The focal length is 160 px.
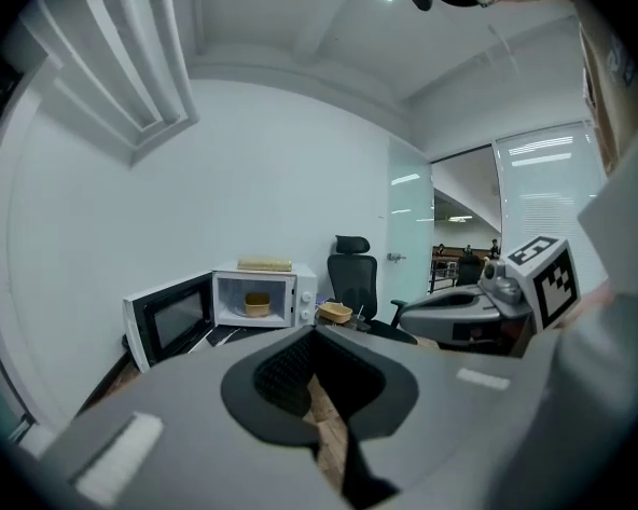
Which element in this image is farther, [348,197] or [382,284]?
[382,284]

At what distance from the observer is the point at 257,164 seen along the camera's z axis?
1079mm

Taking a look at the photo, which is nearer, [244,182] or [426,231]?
[244,182]

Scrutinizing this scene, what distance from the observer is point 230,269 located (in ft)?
1.988

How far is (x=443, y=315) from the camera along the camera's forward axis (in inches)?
5.21

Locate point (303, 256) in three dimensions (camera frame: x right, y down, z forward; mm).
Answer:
(-126, 9, 1309)

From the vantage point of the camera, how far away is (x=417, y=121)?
6.393 ft

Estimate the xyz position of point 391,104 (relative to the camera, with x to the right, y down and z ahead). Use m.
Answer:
(1.122, -2.279, 1.793)

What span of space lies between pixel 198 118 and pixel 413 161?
2.349 metres

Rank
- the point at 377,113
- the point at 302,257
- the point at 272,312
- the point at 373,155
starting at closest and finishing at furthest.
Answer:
the point at 272,312, the point at 302,257, the point at 373,155, the point at 377,113

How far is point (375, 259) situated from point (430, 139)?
2.142m

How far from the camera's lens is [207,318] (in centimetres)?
53.6

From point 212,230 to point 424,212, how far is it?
7.603 feet

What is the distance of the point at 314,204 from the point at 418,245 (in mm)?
1439

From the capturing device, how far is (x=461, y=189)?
2.783 m

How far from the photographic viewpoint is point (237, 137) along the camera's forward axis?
0.991m

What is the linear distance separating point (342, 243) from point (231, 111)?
4.690ft

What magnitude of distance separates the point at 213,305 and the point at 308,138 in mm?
1414

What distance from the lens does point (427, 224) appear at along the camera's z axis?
6.276 ft

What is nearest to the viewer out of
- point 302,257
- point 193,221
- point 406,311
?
point 406,311

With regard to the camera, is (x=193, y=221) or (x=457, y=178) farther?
(x=457, y=178)

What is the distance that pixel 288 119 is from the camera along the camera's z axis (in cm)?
112.4

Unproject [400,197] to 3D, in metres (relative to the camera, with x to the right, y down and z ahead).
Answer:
(0.939, -0.652, 1.700)
